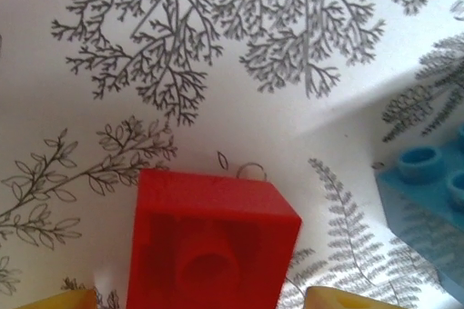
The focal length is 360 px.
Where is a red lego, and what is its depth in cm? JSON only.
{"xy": [214, 241], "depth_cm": 6.9}
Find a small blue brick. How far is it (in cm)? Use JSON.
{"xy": [430, 194], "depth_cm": 7.7}
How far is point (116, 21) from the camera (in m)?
0.073
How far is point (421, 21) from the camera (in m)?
0.080
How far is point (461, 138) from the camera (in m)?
0.084
